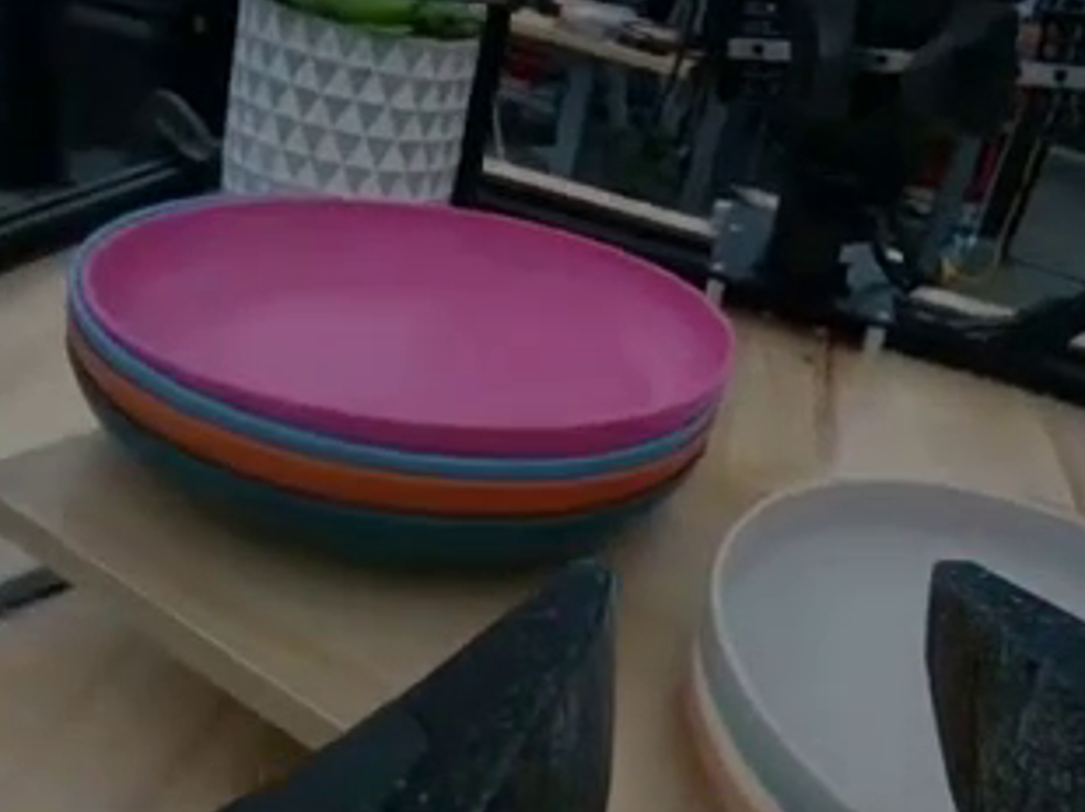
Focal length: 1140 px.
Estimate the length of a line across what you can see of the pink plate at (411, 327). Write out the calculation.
Real size ≈ 18.9 cm
Edge pixels: (82, 296), (731, 355)
Apparent size = √((731 − 82)² + (355 − 296)²) = 652 px
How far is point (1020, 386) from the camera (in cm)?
75.2
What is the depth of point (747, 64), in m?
0.562
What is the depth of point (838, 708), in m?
0.300
